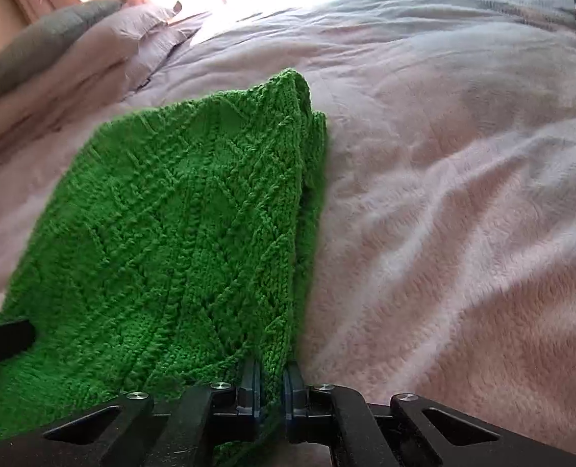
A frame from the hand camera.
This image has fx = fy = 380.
**Question:** Looking at this photo, what's the depth of pixel (21, 129)? Give it in cm. Reply in plain English.
**Answer:** Measured from the camera, pixel (21, 129) is 77 centimeters away.

**Question:** Please report the distance between the lens and pixel (458, 109). Give it in cm. Reply in plain English.
**Answer:** In camera coordinates, pixel (458, 109) has a depth of 27 centimeters.

**Question:** How far is pixel (220, 25) from me, looking through this camera? Give it in cm. Reply in plain English.
**Answer:** In camera coordinates, pixel (220, 25) has a depth of 95 centimeters.

**Question:** How far is the sweater at (180, 232) from where the picture was taken? Give it in cm. Reply in plain English.
**Answer:** The depth of the sweater at (180, 232) is 18 centimeters.

**Question:** What distance is pixel (322, 139) from the camera at? Give it in cm. Reply in plain English.
**Answer:** The range from the camera to pixel (322, 139) is 27 centimeters.

**Question:** Depth reading at pixel (412, 125)? Give it in cm. Reply in plain English.
**Answer:** In camera coordinates, pixel (412, 125) has a depth of 28 centimeters.

